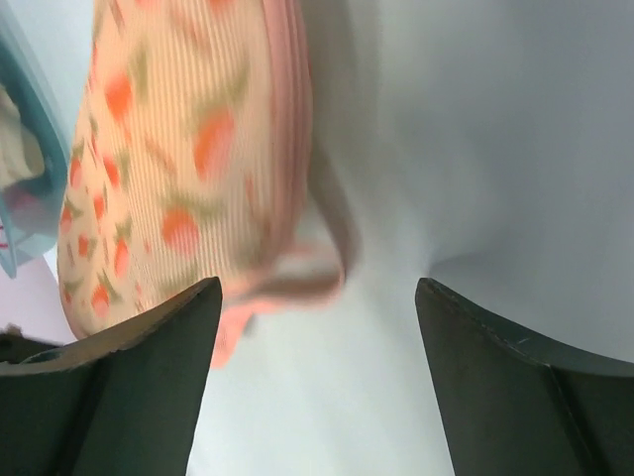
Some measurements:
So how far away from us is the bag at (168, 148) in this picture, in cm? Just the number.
17.2
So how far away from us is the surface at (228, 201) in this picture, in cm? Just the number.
16.1
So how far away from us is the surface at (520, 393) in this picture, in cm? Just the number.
7.1
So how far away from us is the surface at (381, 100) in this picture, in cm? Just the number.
15.1
